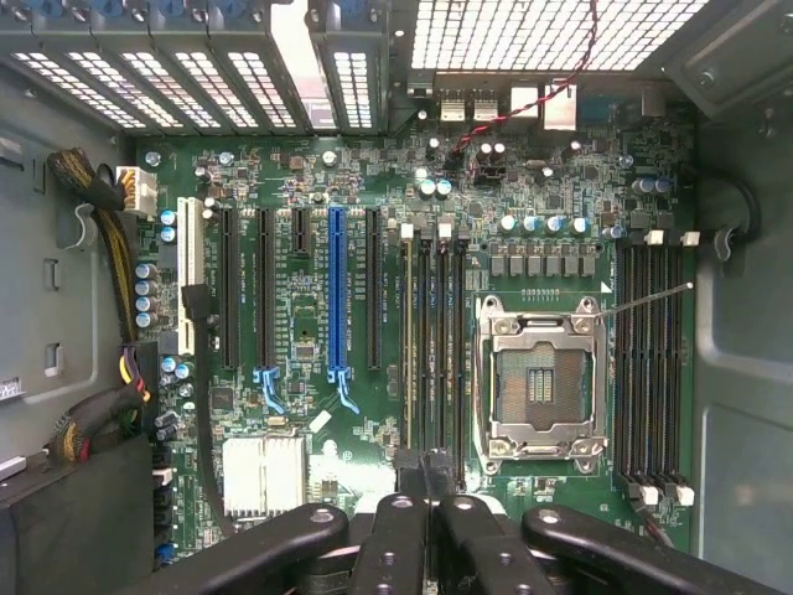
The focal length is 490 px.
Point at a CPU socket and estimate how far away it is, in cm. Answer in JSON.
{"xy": [543, 358], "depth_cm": 28.0}
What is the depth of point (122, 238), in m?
0.260
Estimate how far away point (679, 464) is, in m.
0.284
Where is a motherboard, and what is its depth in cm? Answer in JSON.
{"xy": [416, 290], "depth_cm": 28.0}
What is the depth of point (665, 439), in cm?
28.3
